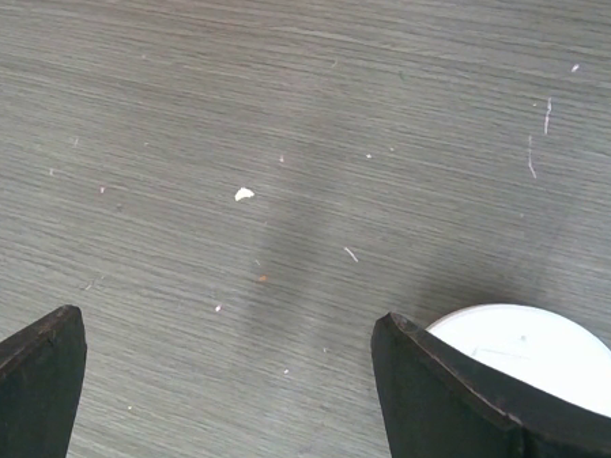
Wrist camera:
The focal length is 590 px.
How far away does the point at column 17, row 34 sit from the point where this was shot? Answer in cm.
33.7 centimeters
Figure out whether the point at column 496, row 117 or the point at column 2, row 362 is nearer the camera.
the point at column 2, row 362
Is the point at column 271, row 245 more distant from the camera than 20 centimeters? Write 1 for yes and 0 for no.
1
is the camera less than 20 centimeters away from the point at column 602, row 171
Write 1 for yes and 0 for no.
0
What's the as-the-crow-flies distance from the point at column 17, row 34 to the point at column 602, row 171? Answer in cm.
32.6 centimeters
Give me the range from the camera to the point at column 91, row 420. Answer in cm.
32.4 centimeters
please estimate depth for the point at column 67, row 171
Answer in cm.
33.0 centimeters
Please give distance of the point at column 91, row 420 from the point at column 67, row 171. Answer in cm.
14.5 centimeters
